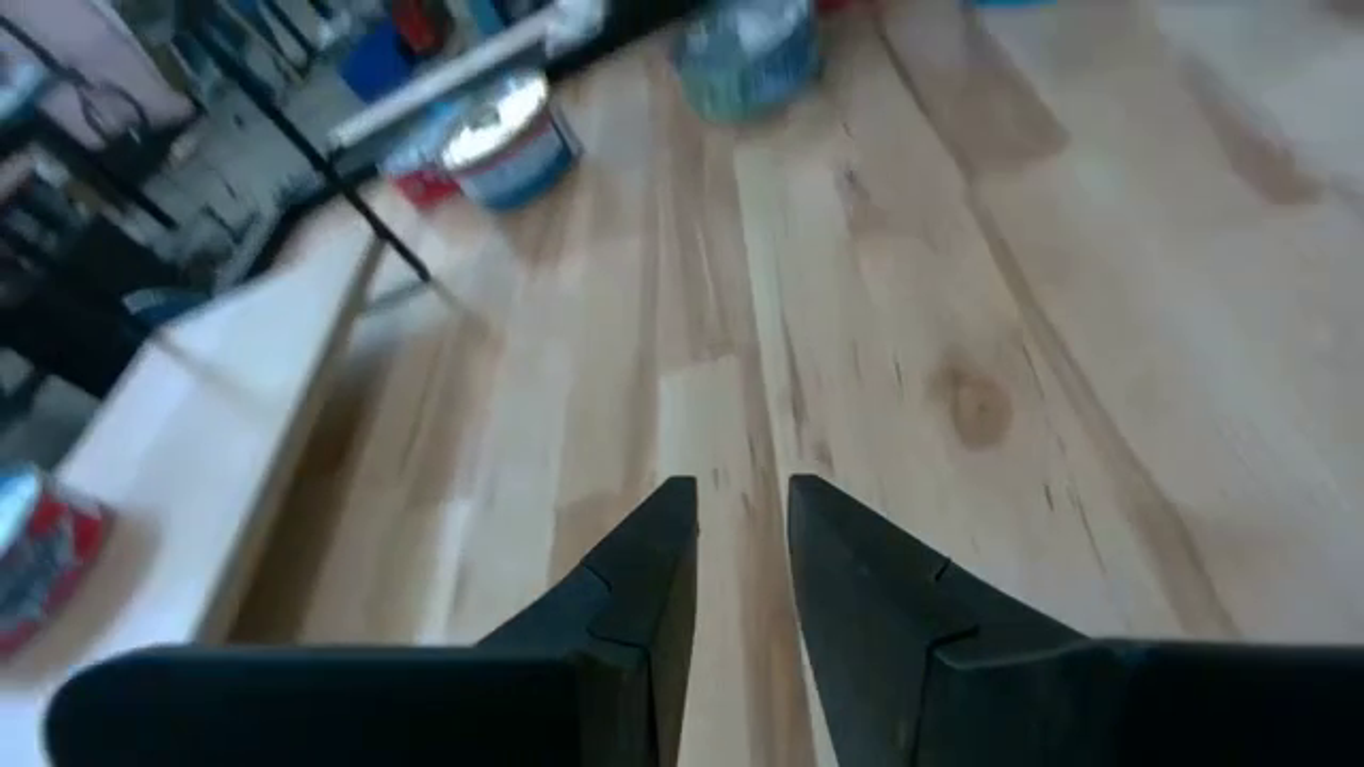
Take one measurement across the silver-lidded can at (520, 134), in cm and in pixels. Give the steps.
Real span ~ 7.4 cm
Edge pixels: (455, 174), (559, 112)
Span in the image = sqrt((559 - 455)**2 + (174 - 112)**2) = 121 px
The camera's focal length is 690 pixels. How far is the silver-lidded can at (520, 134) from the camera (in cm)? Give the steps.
Depth = focal length * real span / span in the image = 690 * 7.4 / 121 = 42.2 cm
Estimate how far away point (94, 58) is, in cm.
362.7
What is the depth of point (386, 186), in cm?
56.9
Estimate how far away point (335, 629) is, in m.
0.275
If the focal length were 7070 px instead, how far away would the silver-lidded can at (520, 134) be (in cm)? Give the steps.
Depth = focal length * real span / span in the image = 7070 * 7.4 / 121 = 432.4 cm
